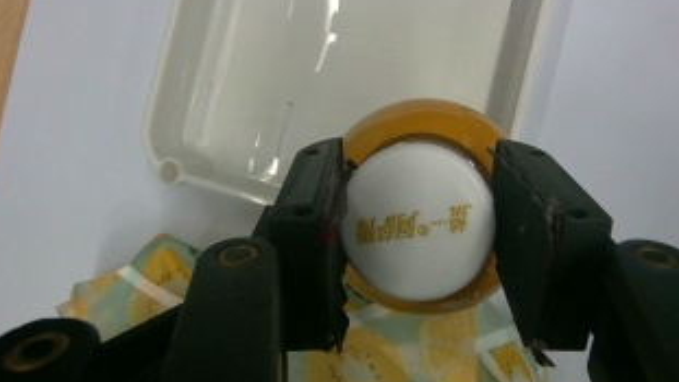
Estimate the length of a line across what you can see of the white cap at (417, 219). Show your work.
Physical span ≈ 3.2 cm
Edge pixels: (417, 142), (417, 300)
Apparent span = 300 - 142 = 158 px
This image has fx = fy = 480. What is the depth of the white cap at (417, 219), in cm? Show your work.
Distance from the camera = focal length · physical span / apparent span = 480 · 3.2 / 158 = 9.7 cm
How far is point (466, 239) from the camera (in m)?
0.10
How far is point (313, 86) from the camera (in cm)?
29.6
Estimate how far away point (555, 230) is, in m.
0.07
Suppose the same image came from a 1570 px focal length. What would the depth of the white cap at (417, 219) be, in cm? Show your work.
Distance from the camera = focal length · physical span / apparent span = 1570 · 3.2 / 158 = 31.8 cm
